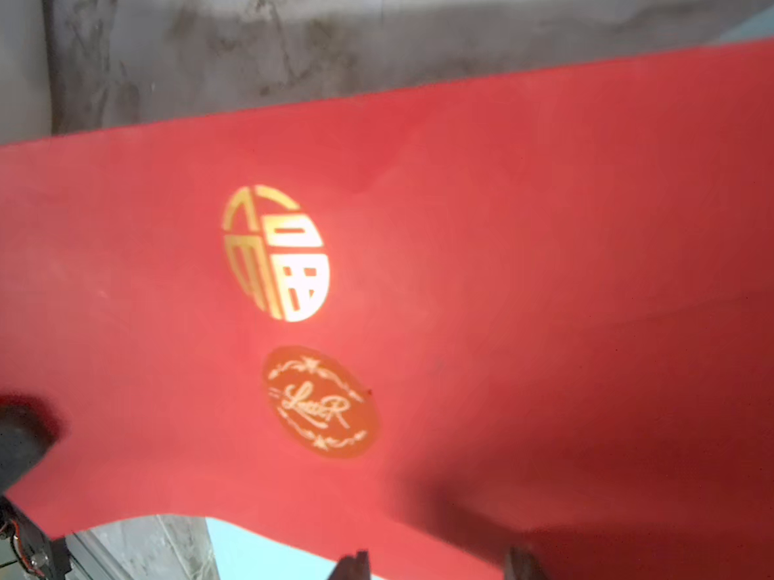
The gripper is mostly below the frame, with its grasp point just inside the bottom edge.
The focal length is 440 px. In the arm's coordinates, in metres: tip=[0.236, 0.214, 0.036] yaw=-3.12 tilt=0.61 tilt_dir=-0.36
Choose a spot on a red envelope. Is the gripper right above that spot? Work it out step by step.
Red envelope: pixel (659, 318)
Going straight down, the gripper lands at: (459, 551)
Gap right in the image ≈ 0.035 m
Gap up in the image ≈ 0.057 m
Image right, in the arm's axes = (cos(yaw), sin(yaw)) = (cos(-3.12), sin(-3.12)) = (-1.000, -0.022)
Image up, in the arm's axes = (-sin(yaw), cos(yaw)) = (0.022, -1.000)
Move = gap right × image right + gap up × image up = 0.035 × (-1.000, -0.022) + 0.057 × (0.022, -1.000) = (-0.034, -0.058) m
Goal = tip + move = (0.236, 0.214) + (-0.034, -0.058) = (0.202, 0.156) m
Length of the move = √((-0.034)² + (-0.058)²) = 0.067 m
Lined up (within 0.02 m)? 0.067 ≥ 0.02, so no
